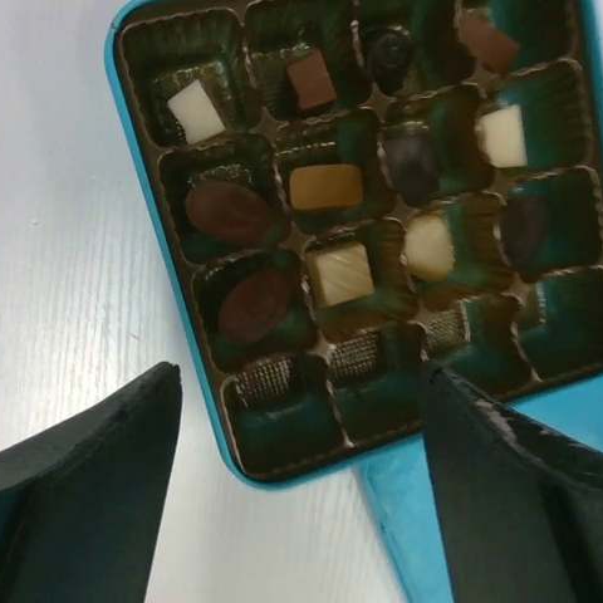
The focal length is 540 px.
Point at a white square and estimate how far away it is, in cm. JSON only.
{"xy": [191, 106], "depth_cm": 20.4}
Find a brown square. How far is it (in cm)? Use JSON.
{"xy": [309, 76], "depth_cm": 20.9}
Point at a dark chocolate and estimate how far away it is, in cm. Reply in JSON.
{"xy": [254, 310], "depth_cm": 23.6}
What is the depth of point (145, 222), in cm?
23.8
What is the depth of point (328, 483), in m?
0.27
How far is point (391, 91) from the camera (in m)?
0.22
